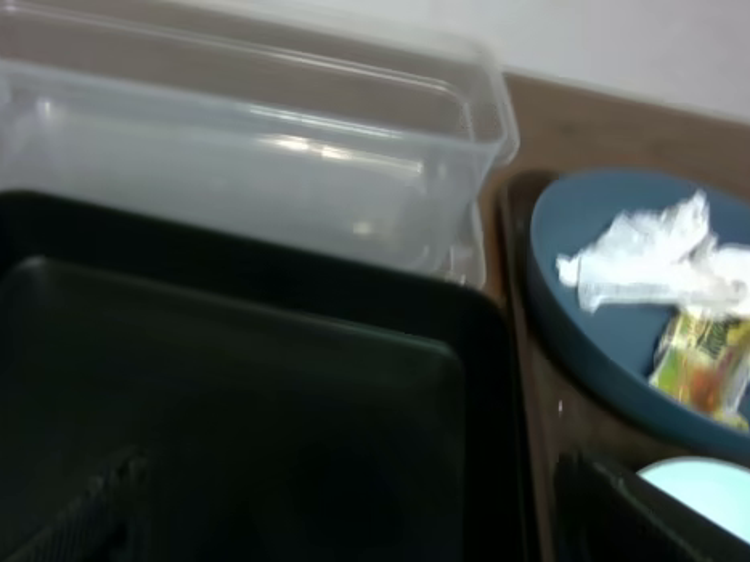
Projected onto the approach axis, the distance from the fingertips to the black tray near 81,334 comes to 14.7 centimeters.
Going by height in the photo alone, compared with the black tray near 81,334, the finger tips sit lower.
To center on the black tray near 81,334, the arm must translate left.
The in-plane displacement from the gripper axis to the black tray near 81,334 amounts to 13.5 centimeters to the left and 5.9 centimeters down.
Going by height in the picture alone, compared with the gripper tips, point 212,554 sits lower.
